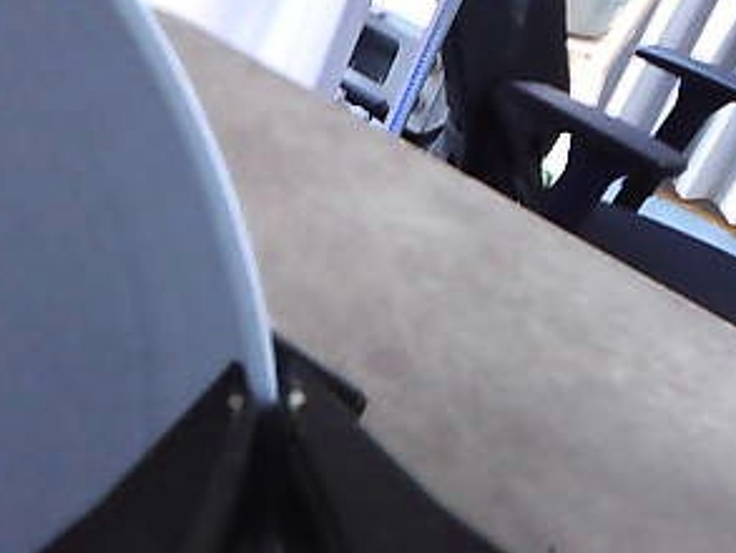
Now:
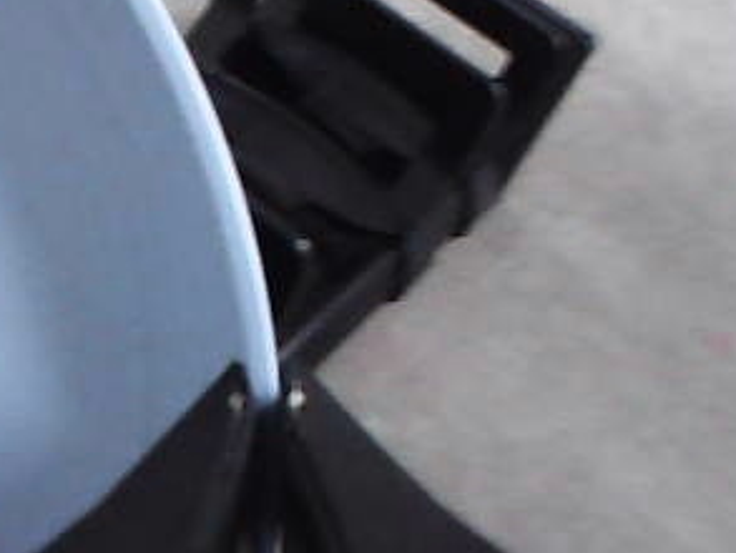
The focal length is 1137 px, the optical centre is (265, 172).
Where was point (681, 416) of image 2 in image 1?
out of view
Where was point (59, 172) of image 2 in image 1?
out of view
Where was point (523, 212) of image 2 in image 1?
hidden
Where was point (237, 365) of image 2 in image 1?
on the gripper
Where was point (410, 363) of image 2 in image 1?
out of view
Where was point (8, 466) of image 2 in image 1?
out of view
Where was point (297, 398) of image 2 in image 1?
on the gripper
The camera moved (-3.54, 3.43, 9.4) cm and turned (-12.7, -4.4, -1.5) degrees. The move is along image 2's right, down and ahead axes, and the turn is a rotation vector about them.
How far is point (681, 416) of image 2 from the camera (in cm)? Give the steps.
In image 1: out of view, so can't triangulate
Depth ≈ 38.5 cm
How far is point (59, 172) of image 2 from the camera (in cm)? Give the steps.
In image 1: out of view, so can't triangulate
Depth ≈ 15.3 cm
